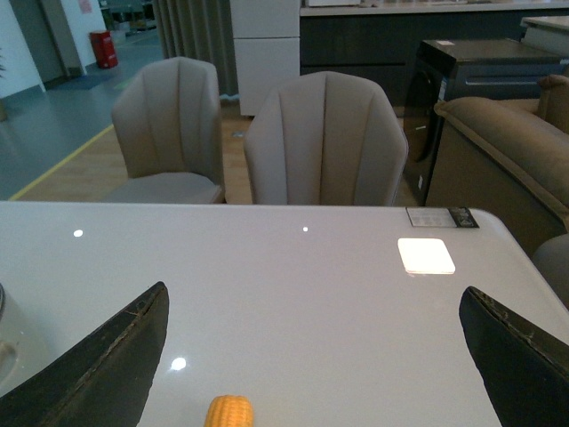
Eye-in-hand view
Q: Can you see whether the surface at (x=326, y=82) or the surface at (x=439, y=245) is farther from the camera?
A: The surface at (x=326, y=82) is more distant.
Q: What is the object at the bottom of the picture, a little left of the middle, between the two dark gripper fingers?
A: a small orange ridged object
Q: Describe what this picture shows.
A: A robot gripper's two dark fingers reach over a pale table with a small orange object on it, with padded chairs, a brown sofa and dark appliances and cabinets behind.
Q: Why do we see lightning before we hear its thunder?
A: Light travels much faster than sound.
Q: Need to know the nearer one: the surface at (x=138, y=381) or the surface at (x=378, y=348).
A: The surface at (x=138, y=381) is closest.
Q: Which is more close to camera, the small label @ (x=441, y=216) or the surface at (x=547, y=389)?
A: The surface at (x=547, y=389), it seems.
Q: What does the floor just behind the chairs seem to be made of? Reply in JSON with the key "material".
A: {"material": "wood"}
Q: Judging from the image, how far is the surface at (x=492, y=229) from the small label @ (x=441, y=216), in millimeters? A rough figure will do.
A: About 102 millimeters apart.
